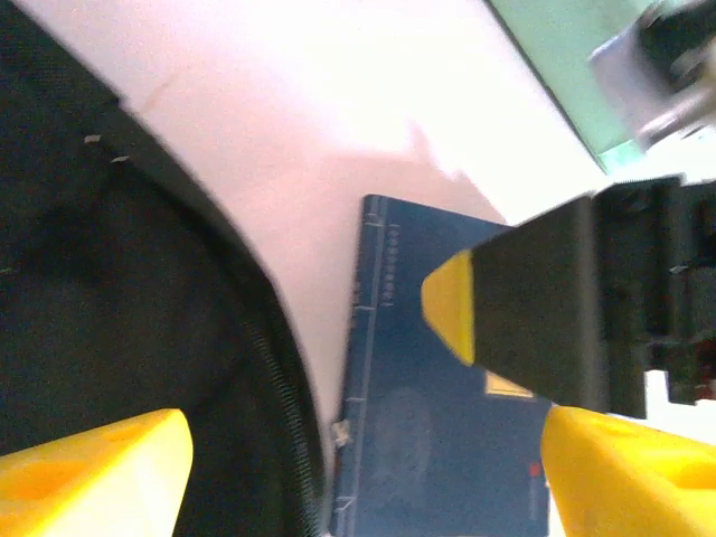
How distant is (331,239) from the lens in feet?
0.828

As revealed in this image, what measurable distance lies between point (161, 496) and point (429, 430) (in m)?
0.183

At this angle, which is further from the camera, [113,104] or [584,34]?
[584,34]

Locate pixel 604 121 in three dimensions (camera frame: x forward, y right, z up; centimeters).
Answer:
(33.1, 18.7, 11.1)

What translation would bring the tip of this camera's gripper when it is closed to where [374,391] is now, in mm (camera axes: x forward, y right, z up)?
(143, 7, -31)

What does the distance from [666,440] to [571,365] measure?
0.141 ft

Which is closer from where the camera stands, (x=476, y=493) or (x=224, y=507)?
(x=224, y=507)

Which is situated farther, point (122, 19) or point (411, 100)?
point (411, 100)

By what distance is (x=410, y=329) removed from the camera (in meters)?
0.252

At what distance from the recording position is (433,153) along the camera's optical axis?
292 mm

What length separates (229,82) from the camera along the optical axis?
24.2cm

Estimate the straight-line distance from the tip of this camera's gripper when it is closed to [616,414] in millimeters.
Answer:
72

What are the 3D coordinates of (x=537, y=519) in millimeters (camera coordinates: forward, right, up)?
(257, 106, -149)

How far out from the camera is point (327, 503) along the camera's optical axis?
0.717ft

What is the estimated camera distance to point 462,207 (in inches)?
11.65

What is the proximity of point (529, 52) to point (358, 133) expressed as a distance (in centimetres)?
17.0

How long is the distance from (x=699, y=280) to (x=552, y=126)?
27.1cm

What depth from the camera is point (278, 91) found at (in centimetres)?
25.3

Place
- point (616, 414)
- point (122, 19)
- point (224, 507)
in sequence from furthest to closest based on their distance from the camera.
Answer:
point (122, 19) → point (224, 507) → point (616, 414)

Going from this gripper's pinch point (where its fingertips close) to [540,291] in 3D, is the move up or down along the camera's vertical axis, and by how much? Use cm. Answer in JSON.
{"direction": "up", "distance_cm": 2.8}

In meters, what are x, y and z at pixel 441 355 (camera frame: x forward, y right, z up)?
(0.256, 0.048, -0.051)

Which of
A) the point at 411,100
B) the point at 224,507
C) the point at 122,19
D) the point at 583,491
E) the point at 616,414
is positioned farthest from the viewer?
the point at 411,100

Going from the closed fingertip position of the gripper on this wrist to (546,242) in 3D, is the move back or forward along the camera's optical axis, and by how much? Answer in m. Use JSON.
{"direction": "forward", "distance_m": 0.027}

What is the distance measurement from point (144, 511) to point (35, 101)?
0.144 meters

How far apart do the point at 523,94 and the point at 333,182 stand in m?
0.183

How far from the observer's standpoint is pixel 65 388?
0.457ft

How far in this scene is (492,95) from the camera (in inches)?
12.76
